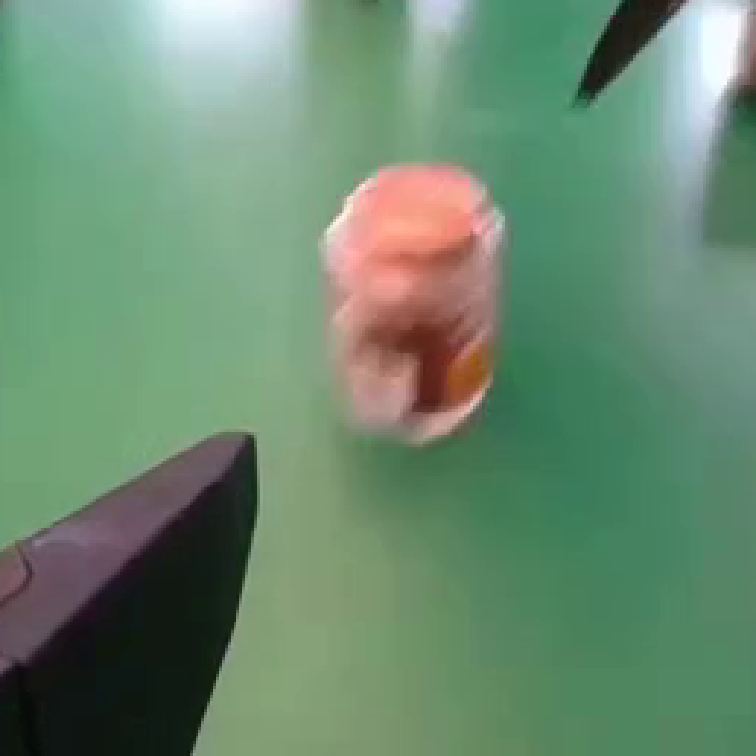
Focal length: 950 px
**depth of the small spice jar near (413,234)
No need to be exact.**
~20 cm

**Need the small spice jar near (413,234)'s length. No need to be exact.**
~7 cm

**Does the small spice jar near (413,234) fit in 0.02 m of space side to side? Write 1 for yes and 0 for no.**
0

